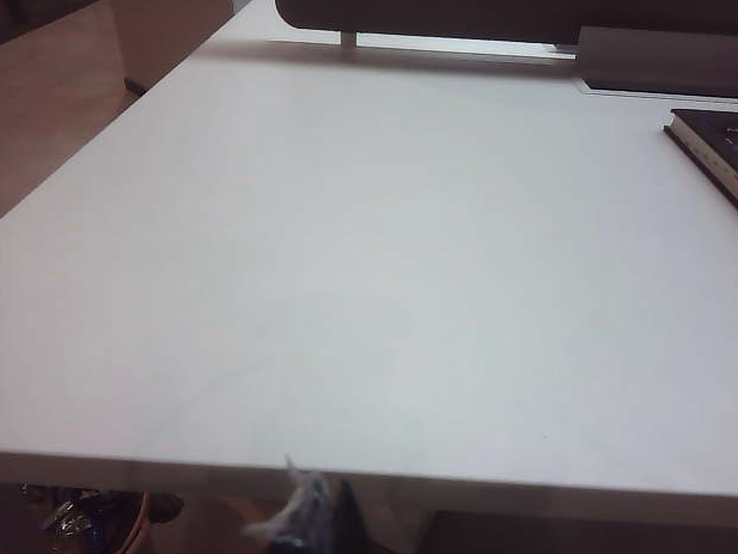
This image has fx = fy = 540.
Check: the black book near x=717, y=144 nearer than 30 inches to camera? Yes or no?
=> Yes.
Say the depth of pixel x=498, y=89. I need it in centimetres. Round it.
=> About 66 centimetres.
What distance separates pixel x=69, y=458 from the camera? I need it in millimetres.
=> About 240 millimetres.
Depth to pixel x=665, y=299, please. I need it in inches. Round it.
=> About 13 inches.
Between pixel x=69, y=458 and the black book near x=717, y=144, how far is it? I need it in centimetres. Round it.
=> About 54 centimetres.
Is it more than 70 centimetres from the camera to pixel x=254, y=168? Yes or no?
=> No.
